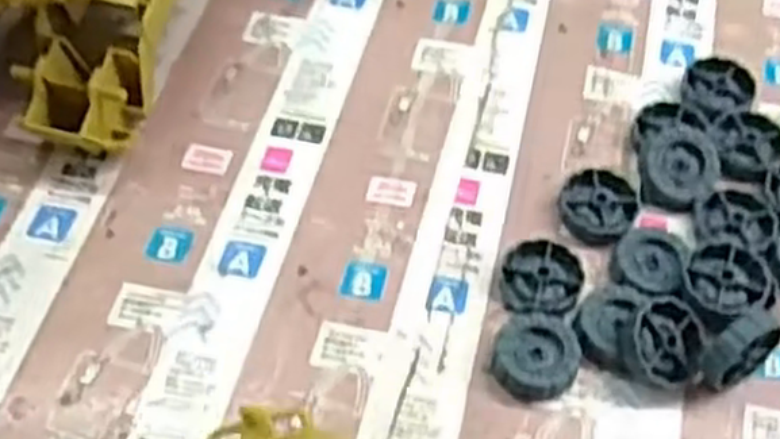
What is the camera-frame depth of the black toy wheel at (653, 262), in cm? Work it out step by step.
Opposite edges: (609, 262), (686, 262)
True size across the view ≈ 3.6 cm
Apparent size = 686 - 609 = 77 px
Focal length ≈ 1010 px
Distance from the camera = focal length · true size / apparent size = 1010 · 3.6 / 77 = 47.2 cm
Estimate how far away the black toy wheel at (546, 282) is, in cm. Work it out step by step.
Opposite edges: (498, 278), (585, 278)
True size across the view ≈ 4.0 cm
Apparent size = 585 - 498 = 87 px
Distance from the camera = focal length · true size / apparent size = 1010 · 4.0 / 87 = 46.4 cm
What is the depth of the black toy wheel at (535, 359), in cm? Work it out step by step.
Opposite edges: (490, 358), (581, 358)
True size across the view ≈ 4.1 cm
Apparent size = 581 - 490 = 91 px
Distance from the camera = focal length · true size / apparent size = 1010 · 4.1 / 91 = 45.5 cm
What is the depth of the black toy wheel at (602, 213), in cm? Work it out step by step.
Opposite edges: (556, 208), (638, 208)
True size across the view ≈ 4.0 cm
Apparent size = 638 - 556 = 82 px
Distance from the camera = focal length · true size / apparent size = 1010 · 4.0 / 82 = 49.3 cm
